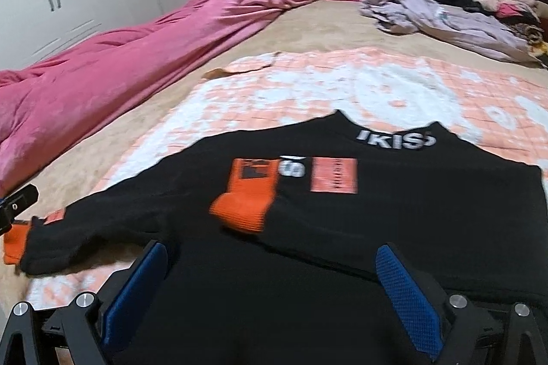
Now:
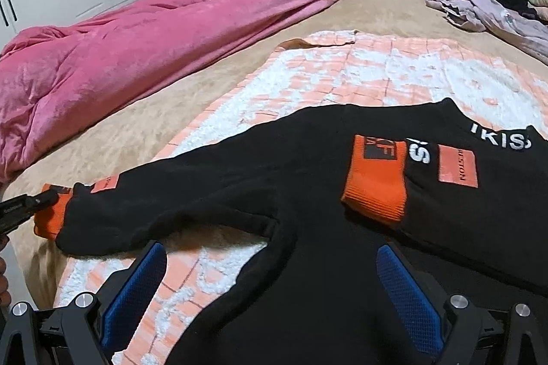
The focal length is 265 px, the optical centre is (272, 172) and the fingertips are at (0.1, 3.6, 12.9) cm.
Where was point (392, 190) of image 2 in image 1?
[257, 205]
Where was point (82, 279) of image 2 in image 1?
[40, 293]
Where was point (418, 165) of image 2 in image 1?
[289, 180]
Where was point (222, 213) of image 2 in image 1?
[123, 233]
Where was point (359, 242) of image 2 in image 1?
[235, 252]
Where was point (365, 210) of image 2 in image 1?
[231, 224]
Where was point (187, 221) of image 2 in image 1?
[103, 240]
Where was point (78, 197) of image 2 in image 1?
[34, 228]
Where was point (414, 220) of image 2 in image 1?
[275, 230]
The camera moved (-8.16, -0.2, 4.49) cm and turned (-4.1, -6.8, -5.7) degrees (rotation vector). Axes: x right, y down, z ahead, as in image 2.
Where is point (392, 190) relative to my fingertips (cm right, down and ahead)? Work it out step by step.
Same point in image 1: (257, 205)
Lens distortion: too large to triangulate
Depth by eye ≈ 18.8 cm
Right of the camera ≈ 9.2 cm
Down from the camera ≈ 1.4 cm
From the fingertips = (right, down, depth) − fingertips = (9.2, 1.4, 18.8) − (0.1, 3.6, 12.9) = (9.1, -2.2, 5.9) cm
Between the fingers? no
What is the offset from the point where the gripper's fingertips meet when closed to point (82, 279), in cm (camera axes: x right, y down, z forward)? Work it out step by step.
Same point in image 1: (40, 293)
Lens distortion: too large to triangulate
Depth by eye ≈ 19.8 cm
Right of the camera ≈ -19.0 cm
Down from the camera ≈ 10.7 cm
From the fingertips = (right, down, depth) − fingertips = (-19.0, 10.7, 19.8) − (0.1, 3.6, 12.9) = (-19.1, 7.1, 6.9) cm
Between the fingers? no
